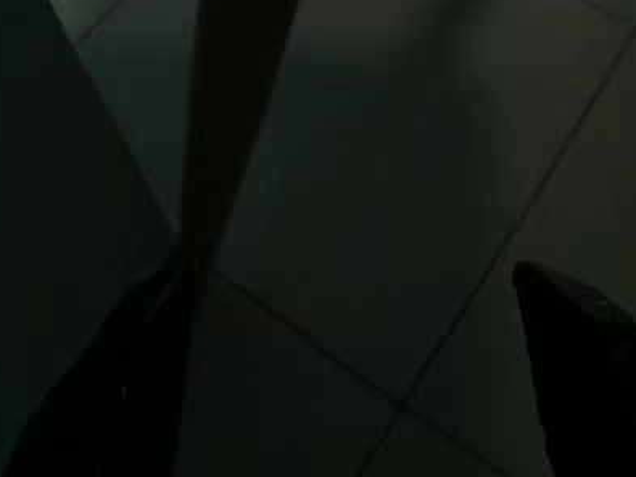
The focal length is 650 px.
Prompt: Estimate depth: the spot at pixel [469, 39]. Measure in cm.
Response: 84.3

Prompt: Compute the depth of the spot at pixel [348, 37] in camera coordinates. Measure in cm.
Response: 84.7

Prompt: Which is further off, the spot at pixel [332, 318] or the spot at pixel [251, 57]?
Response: spot at pixel [332, 318]

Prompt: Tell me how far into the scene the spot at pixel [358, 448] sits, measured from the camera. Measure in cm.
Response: 69.8

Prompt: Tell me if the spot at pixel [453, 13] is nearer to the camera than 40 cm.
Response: nope

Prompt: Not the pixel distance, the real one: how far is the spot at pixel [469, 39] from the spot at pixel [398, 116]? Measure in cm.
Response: 14.9

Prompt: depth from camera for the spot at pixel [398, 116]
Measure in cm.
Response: 81.8

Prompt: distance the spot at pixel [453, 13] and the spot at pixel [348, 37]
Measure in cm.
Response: 14.6

